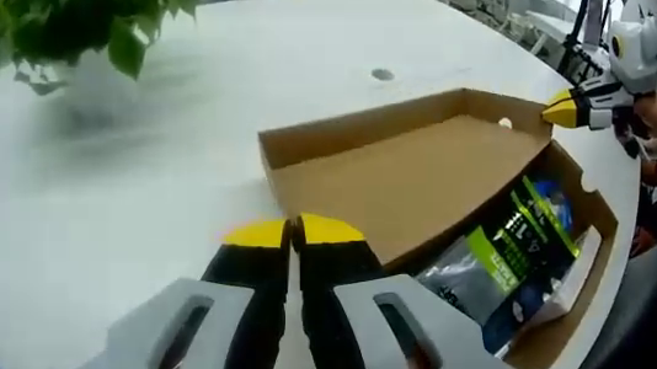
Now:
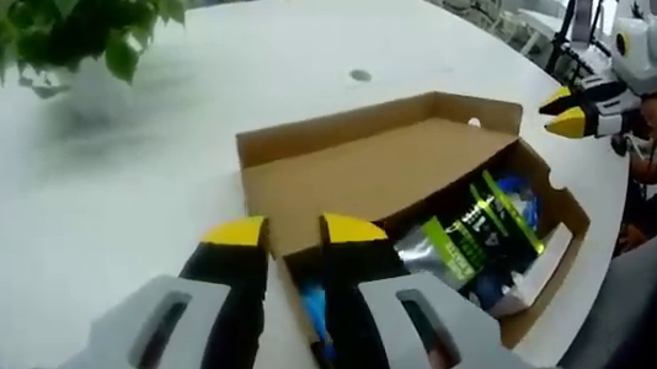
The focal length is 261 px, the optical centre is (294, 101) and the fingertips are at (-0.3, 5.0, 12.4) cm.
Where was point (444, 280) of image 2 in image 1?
[489, 292]
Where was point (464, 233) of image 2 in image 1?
[507, 241]
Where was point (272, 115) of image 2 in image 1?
[291, 112]
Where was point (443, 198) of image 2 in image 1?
[486, 206]
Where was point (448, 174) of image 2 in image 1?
[493, 179]
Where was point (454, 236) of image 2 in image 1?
[498, 245]
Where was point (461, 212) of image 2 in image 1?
[504, 219]
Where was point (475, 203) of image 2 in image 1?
[516, 209]
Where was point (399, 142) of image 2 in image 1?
[432, 143]
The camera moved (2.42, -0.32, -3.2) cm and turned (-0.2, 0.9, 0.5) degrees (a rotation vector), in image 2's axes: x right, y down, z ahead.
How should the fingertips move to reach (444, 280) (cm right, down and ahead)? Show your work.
Same point in image 1: (489, 292)
Lens distortion: too large to triangulate
Depth ~ 15.1 cm
Right of the camera ~ 12.5 cm
Down from the camera ~ 14.9 cm
Offset = (right, down, depth) - fingertips = (12.5, 14.9, 15.1) - (-0.3, 5.0, 12.4) = (12.8, 9.9, 2.7) cm
Would closing now pinch that exact spot? no
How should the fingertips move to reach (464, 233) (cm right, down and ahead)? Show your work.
Same point in image 1: (507, 241)
Lens distortion: too large to triangulate
Depth ~ 17.4 cm
Right of the camera ~ 15.2 cm
Down from the camera ~ 11.8 cm
Offset = (right, down, depth) - fingertips = (15.2, 11.8, 17.4) - (-0.3, 5.0, 12.4) = (15.5, 6.8, 5.0) cm
Would closing now pinch that exact spot? no
